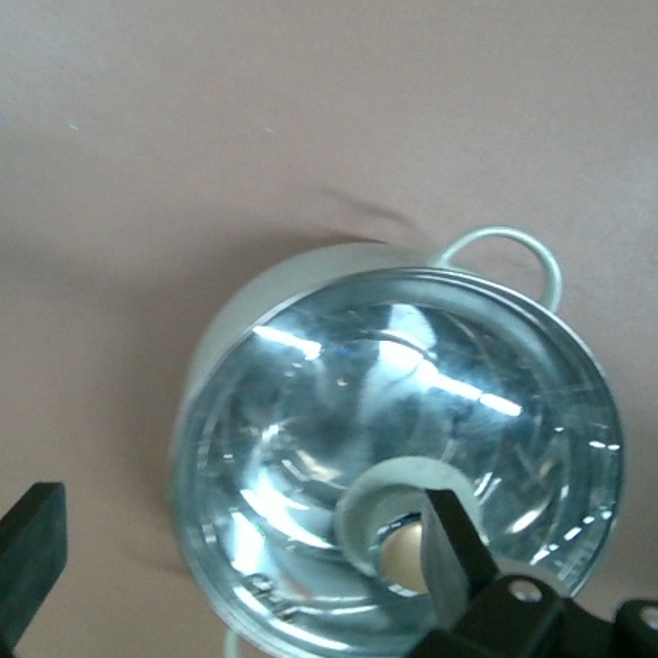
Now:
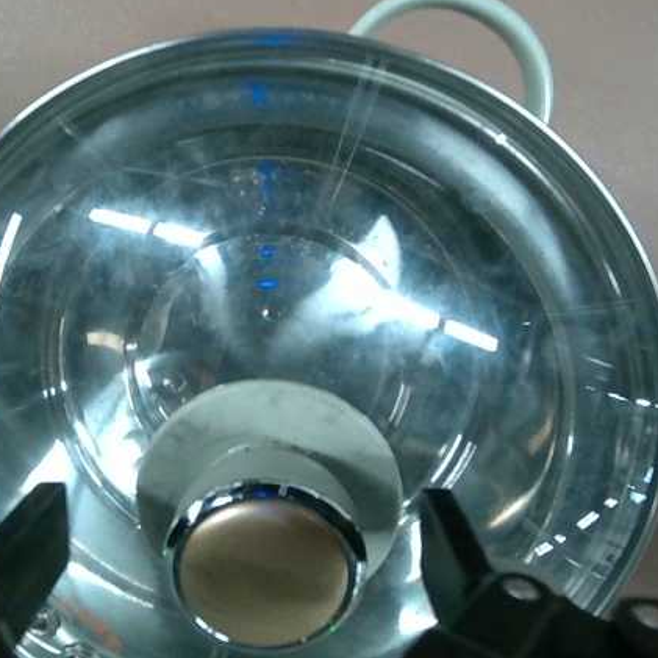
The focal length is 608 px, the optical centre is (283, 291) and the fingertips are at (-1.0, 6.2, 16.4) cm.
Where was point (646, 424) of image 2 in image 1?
[613, 462]
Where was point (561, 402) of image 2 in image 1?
[561, 448]
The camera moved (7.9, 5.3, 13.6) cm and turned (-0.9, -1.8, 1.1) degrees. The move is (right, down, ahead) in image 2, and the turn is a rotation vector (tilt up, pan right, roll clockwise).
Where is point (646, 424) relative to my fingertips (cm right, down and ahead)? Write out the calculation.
Same point in image 1: (613, 462)
Lens distortion: too large to triangulate
Depth ~ 17.5 cm
Right of the camera ~ 10.6 cm
Down from the camera ~ 3.9 cm
From the fingertips = (right, down, depth) - fingertips = (10.6, 3.9, 17.5) - (-1.0, 6.2, 16.4) = (11.6, -2.3, 1.1) cm
Between the fingers? no
